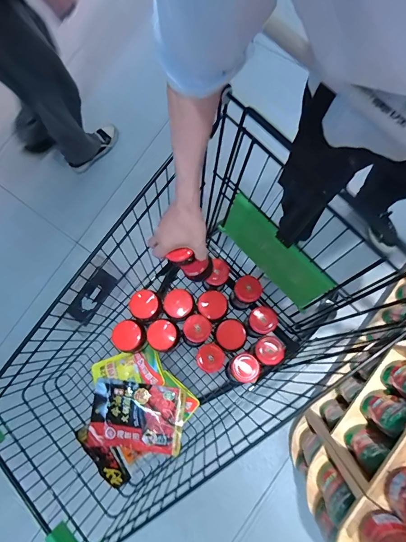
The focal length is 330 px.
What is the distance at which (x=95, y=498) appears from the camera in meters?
0.71

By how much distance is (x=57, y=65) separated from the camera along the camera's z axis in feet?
3.80

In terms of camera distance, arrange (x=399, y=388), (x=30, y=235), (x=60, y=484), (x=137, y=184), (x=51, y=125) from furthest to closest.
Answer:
(x=30, y=235)
(x=137, y=184)
(x=51, y=125)
(x=399, y=388)
(x=60, y=484)

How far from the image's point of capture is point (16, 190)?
1661 mm

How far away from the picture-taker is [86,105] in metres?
1.50

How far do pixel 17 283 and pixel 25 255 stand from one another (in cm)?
15.7

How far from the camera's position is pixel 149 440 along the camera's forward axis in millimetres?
821

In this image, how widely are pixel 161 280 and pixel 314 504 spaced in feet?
2.45

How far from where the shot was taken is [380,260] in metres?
1.27

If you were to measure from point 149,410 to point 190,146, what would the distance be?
0.64 meters

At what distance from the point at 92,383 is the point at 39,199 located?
1162mm

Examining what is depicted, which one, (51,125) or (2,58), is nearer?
(2,58)

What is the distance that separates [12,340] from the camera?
4.680 ft

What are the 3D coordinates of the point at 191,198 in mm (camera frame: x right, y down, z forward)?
(-18, -116, 527)

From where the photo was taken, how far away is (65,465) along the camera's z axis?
716mm

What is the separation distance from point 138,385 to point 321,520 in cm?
58.4

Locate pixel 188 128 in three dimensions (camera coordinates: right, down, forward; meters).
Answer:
(-0.020, -0.203, 0.471)

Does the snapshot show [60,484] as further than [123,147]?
No

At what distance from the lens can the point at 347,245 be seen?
3.863 ft

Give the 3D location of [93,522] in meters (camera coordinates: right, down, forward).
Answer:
(-0.220, 0.505, 0.665)

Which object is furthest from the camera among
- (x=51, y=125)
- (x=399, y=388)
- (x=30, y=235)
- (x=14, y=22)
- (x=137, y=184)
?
(x=30, y=235)

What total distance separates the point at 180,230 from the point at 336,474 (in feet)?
2.44

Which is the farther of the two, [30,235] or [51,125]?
[30,235]
